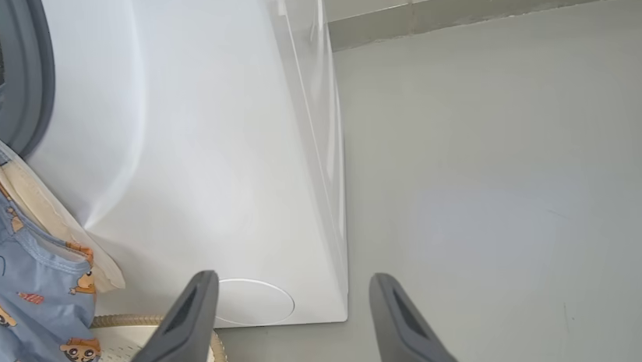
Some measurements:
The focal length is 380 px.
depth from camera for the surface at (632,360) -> Approx. 0.366 meters
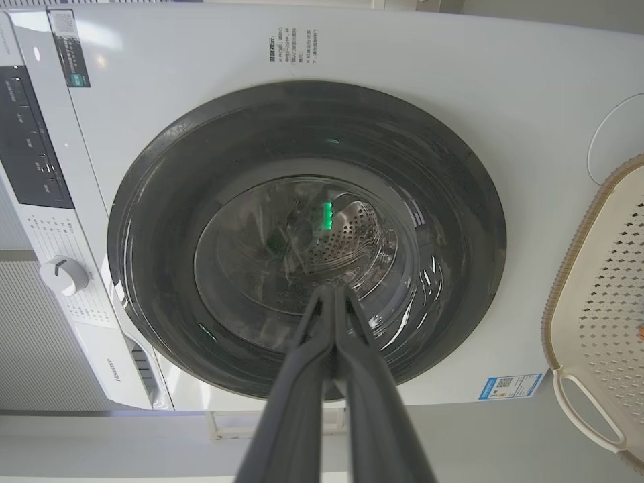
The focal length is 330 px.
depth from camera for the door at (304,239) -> Approx. 0.451 meters
